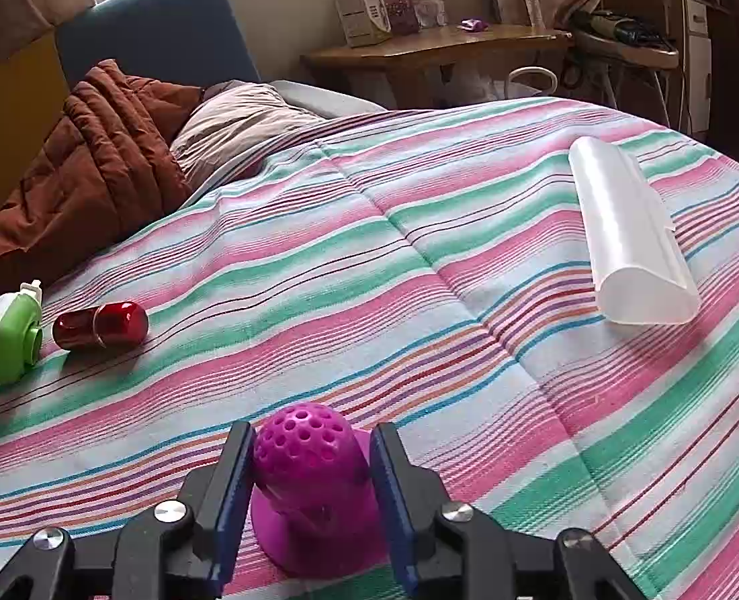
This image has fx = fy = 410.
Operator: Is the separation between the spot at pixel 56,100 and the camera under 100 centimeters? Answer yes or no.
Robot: yes
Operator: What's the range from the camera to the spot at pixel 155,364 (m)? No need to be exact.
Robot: 0.19 meters
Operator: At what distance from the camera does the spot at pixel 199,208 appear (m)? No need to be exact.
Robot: 0.33 meters
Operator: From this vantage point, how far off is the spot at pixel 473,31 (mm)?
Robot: 815 millimeters
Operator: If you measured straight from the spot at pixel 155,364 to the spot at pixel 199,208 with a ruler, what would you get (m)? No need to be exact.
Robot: 0.18 meters
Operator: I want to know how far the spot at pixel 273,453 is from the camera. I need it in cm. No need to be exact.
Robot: 10 centimeters
